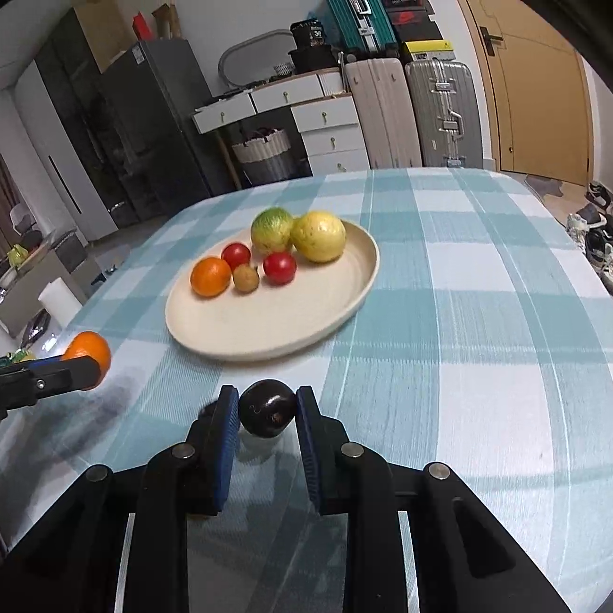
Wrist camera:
<question>Could you tell me the width of the dark plum at (267, 409)?</question>
<answer>26 millimetres</answer>
<question>From where this photo was taken, how far away is the dark plum at (267, 409)?</question>
<answer>116 millimetres</answer>
